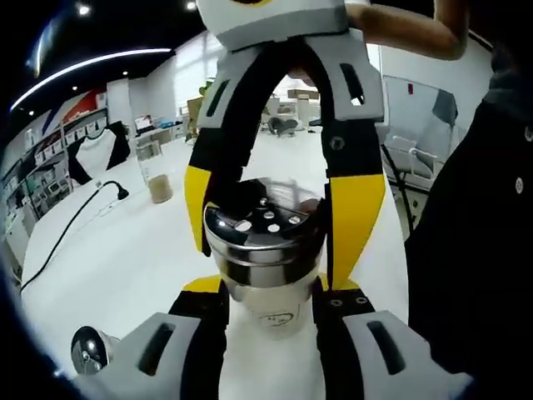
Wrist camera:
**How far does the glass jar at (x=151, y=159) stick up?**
4.5 inches

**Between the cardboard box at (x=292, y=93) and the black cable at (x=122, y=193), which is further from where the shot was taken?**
the cardboard box

